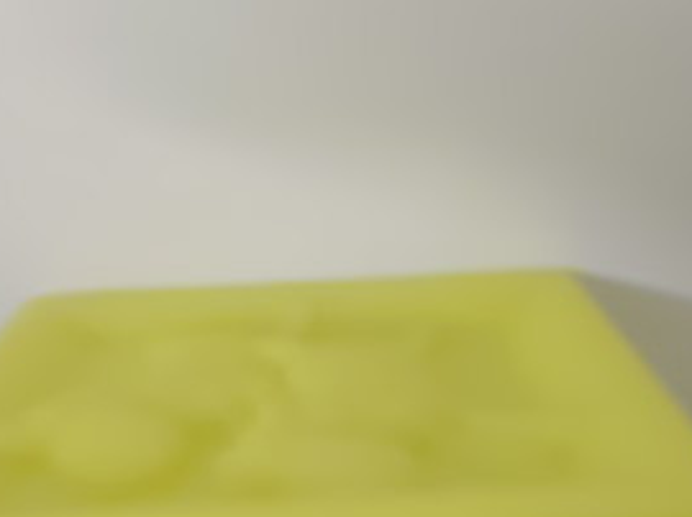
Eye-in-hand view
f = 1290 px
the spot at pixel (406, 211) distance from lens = 122 millimetres.
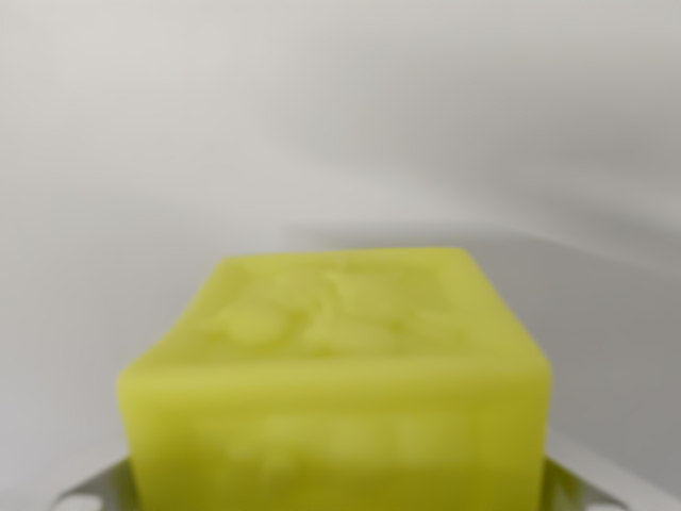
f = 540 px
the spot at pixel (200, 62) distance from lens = 140 millimetres.
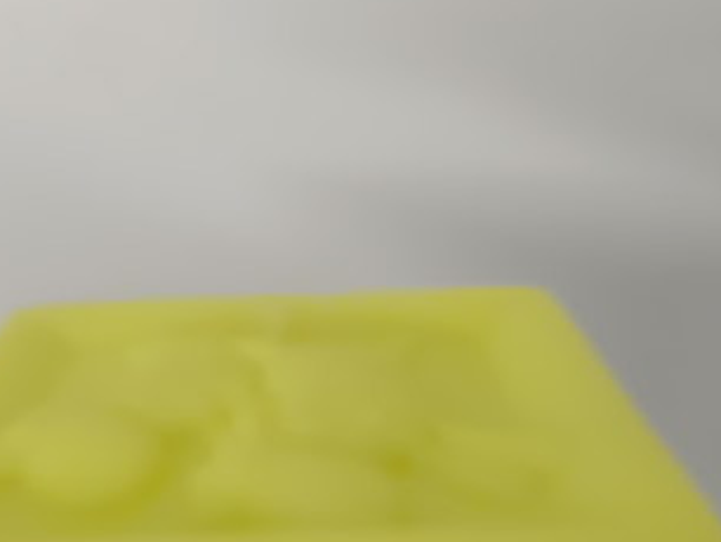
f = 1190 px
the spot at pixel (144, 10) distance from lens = 212 millimetres.
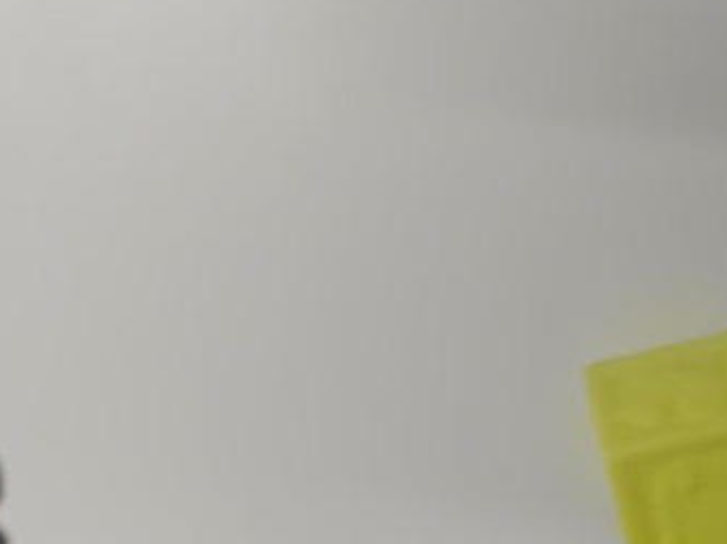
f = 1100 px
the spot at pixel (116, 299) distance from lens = 346 millimetres.
